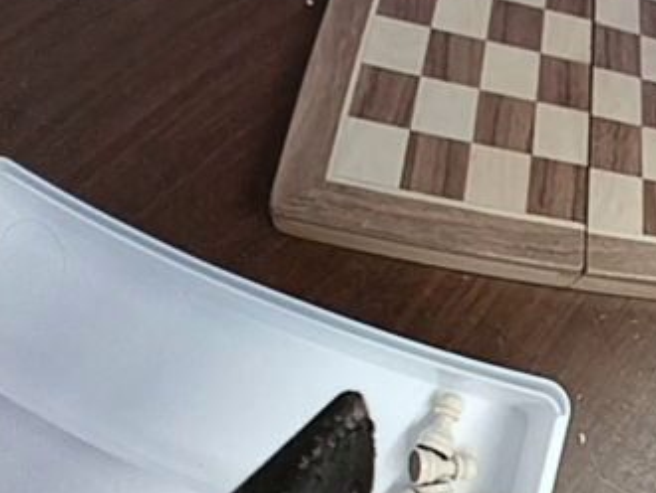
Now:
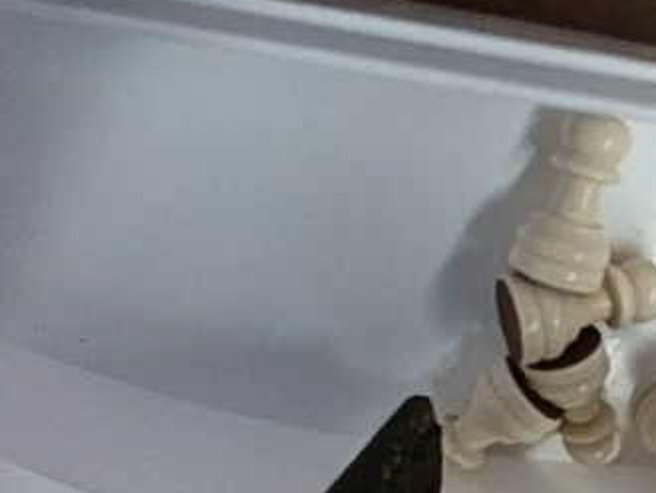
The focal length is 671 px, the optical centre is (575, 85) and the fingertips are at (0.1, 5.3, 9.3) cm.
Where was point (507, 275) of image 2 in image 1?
[416, 447]
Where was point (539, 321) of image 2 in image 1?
[427, 463]
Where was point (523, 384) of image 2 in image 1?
out of view
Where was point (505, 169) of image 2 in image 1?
[418, 412]
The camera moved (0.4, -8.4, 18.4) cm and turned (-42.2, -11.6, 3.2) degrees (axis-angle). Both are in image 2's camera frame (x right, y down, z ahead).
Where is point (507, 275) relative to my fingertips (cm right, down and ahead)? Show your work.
Same point in image 1: (416, 447)
Lens distortion: too large to triangulate
Estimated depth ~ 10.2 cm
Right of the camera = (x - centre x) * depth / focal length = (507 - 575) * 10.2 / 671 = -1.0 cm
Down from the camera = (y - centre y) * depth / focal length = (275 - 85) * 10.2 / 671 = 2.9 cm
From the fingertips = (right, down, depth) - fingertips = (-1.0, 2.9, 10.2) - (0.1, 5.3, 9.3) = (-1.1, -2.4, 0.9) cm
Would the fingertips close on that exact spot? no
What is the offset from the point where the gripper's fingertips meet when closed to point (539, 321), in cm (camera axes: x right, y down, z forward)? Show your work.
Same point in image 1: (427, 463)
Lens distortion: too large to triangulate
Estimated depth ~ 10.1 cm
Right of the camera ~ -0.6 cm
Down from the camera ~ 3.7 cm
From the fingertips = (right, down, depth) - fingertips = (-0.6, 3.7, 10.1) - (0.1, 5.3, 9.3) = (-0.7, -1.6, 0.8) cm
Would the fingertips close on that exact spot? maybe
